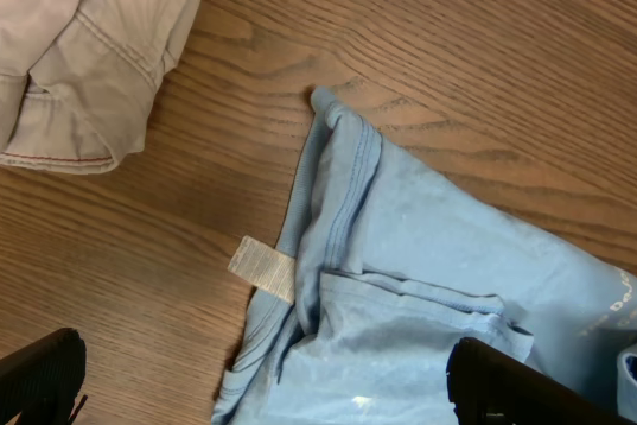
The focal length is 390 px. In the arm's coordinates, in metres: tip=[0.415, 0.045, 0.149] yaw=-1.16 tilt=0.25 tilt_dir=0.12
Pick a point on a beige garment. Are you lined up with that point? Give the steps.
Beige garment: at (26, 76)
Spot straight below the gripper: (250, 216)
Offset right in the image ≈ -0.099 m
Offset up in the image ≈ 0.076 m
Image right, in the arm's axes = (cos(yaw), sin(yaw)) = (cos(-1.16), sin(-1.16)) = (0.399, -0.917)
Image up, in the arm's axes = (-sin(yaw), cos(yaw)) = (0.917, 0.399)
Move = offset right · image right + offset up · image up = -0.099 · (0.399, -0.917) + 0.076 · (0.917, 0.399) = (0.030, 0.121) m
Goal = tip + move = (0.415, 0.045) + (0.030, 0.121) = (0.445, 0.166) m
Distance to move = √(0.030² + 0.121²) = 0.125 m
Lined up (within 0.02 m)? 0.125 ≥ 0.02, so no
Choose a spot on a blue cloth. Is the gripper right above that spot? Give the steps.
Blue cloth: at (427, 271)
Spot straight below the gripper: (250, 216)
Offset right in the image ≈ 0.114 m
Offset up in the image ≈ -0.033 m
Image right, in the arm's axes = (cos(yaw), sin(yaw)) = (cos(-1.16), sin(-1.16)) = (0.399, -0.917)
Image up, in the arm's axes = (-sin(yaw), cos(yaw)) = (0.917, 0.399)
Move = offset right · image right + offset up · image up = 0.114 · (0.399, -0.917) + (-0.033) · (0.917, 0.399) = (0.015, -0.118) m
Goal = tip + move = (0.415, 0.045) + (0.015, -0.118) = (0.430, -0.073) m
Distance to move = √(0.015² + (-0.118)²) = 0.119 m
Lined up (within 0.02 m)? 0.119 ≥ 0.02, so no
